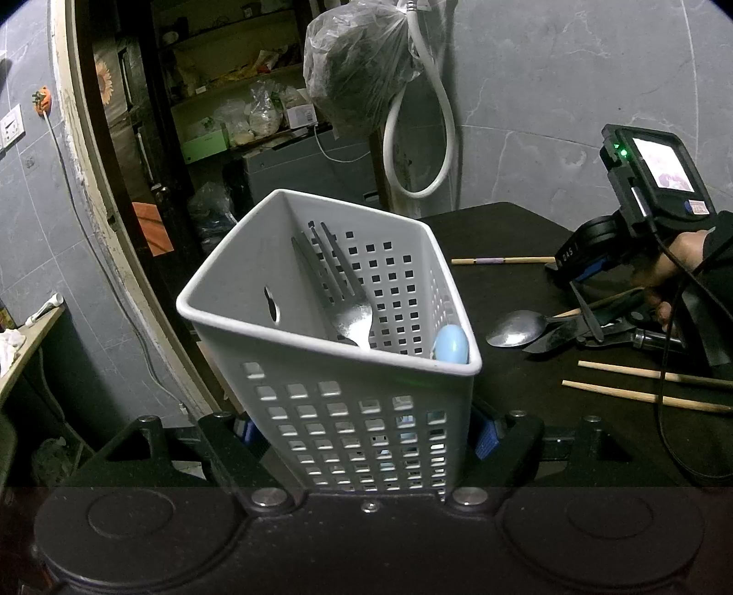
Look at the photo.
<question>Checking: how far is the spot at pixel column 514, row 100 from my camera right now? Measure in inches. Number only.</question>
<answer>18.4</answer>
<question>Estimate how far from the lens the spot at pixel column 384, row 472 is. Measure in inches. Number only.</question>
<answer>4.9</answer>
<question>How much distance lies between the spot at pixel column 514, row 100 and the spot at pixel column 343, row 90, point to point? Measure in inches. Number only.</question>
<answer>11.9</answer>
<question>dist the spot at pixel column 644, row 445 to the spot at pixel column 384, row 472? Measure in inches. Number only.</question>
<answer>7.9</answer>
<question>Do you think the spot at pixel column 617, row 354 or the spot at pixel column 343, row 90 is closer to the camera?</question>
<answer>spot at pixel column 617, row 354</answer>
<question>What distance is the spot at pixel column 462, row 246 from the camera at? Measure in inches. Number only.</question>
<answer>18.5</answer>
